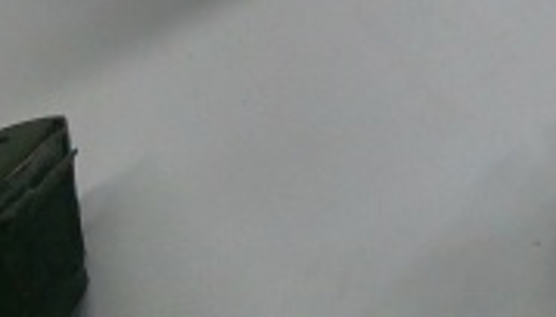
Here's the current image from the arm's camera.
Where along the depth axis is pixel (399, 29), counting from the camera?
Approximately 4.7 in.
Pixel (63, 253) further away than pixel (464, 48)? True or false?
False.
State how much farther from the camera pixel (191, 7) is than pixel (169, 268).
Approximately 0.8 in.
